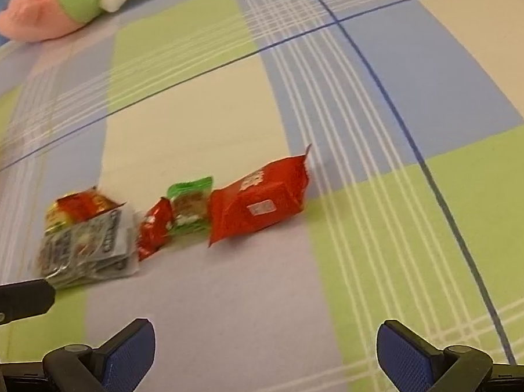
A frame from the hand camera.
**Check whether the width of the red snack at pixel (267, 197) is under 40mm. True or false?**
True.

